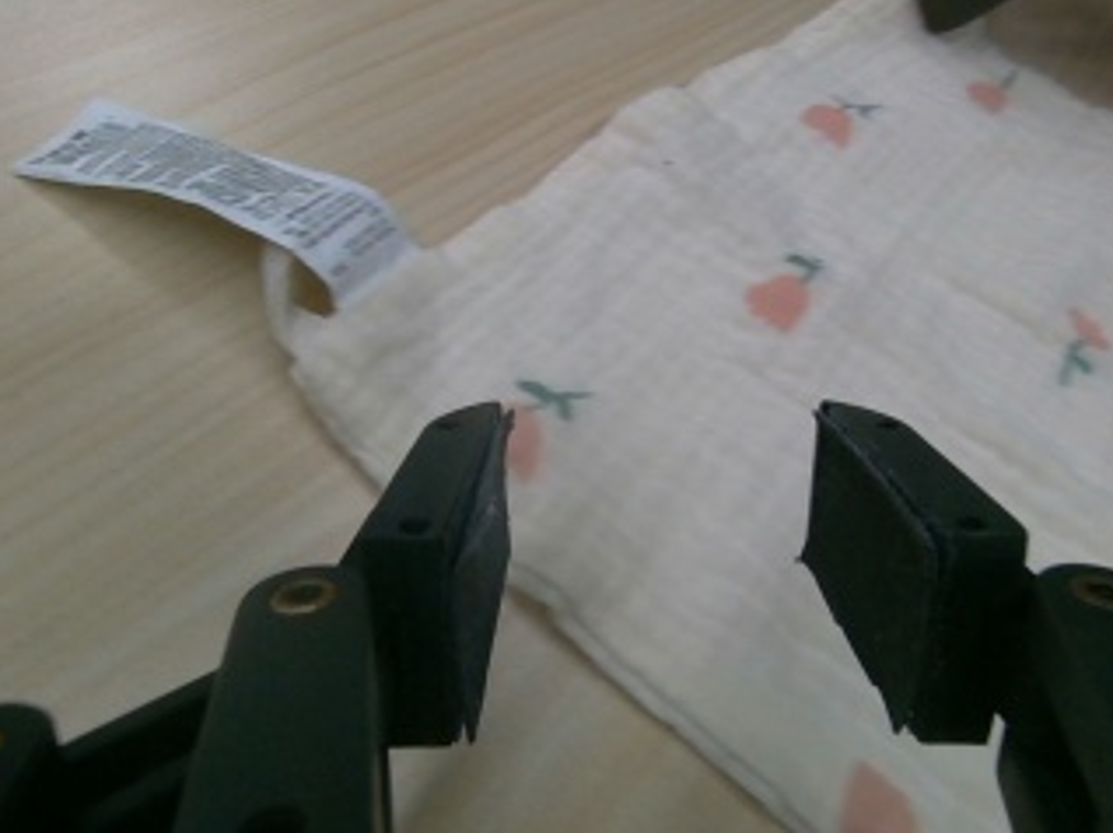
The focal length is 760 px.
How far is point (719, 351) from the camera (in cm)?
18.5
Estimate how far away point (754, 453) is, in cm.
17.3
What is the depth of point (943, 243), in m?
0.22
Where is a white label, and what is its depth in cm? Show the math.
Position in the image: (316, 211)
Edge pixels: (68, 130), (392, 261)
Apparent size = sqrt((392 - 68)^2 + (261 - 130)^2) = 349 px
Real size: about 8.3 cm
Depth = focal length * real size / apparent size = 760 * 8.3 / 349 = 18.1 cm
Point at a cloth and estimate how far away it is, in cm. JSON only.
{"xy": [859, 225], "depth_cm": 21.7}
